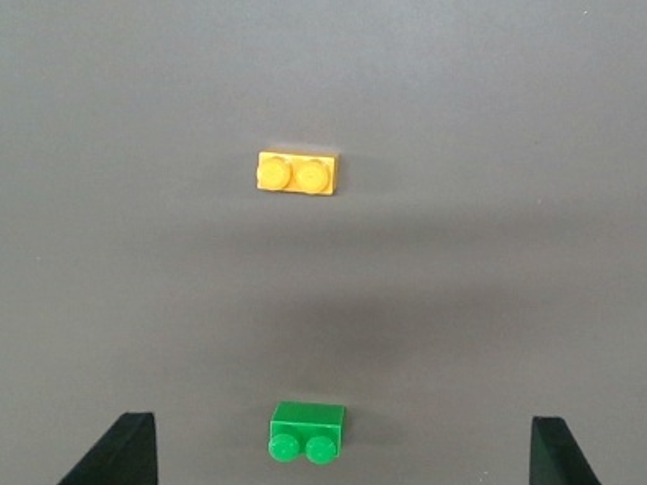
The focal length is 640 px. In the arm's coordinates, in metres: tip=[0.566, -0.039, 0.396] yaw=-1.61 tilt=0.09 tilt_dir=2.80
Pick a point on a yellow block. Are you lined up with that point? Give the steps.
Yellow block: pixel (303, 174)
Spot straight below the gripper: (387, 180)
Offset right in the image ≈ -0.067 m
Offset up in the image ≈ 0.013 m
Image right, in the arm's axes = (cos(yaw), sin(yaw)) = (cos(-1.61), sin(-1.61)) = (-0.039, -0.999)
Image up, in the arm's axes = (-sin(yaw), cos(yaw)) = (0.999, -0.039)
Move = offset right × image right + offset up × image up = -0.067 × (-0.039, -0.999) + 0.013 × (0.999, -0.039) = (0.016, 0.066) m
Goal = tip + move = (0.566, -0.039) + (0.016, 0.066) = (0.582, 0.027) m
Length of the move = √(0.016² + 0.066²) = 0.068 m
Lined up (within 0.02 m)? 0.068 ≥ 0.02, so no
